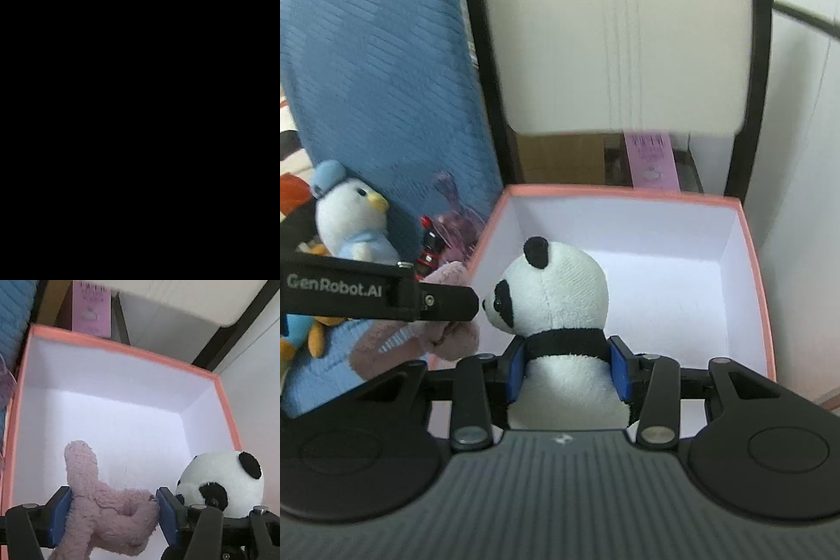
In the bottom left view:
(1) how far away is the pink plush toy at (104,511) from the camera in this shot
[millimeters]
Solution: 128mm.
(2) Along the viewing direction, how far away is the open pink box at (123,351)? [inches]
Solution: 14.9in.
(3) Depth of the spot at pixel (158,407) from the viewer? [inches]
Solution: 20.0in.
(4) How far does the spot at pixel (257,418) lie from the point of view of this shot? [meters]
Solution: 0.538m.
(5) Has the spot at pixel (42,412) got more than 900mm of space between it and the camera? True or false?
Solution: False.
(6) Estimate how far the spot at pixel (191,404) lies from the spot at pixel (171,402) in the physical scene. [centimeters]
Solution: 3.9cm.
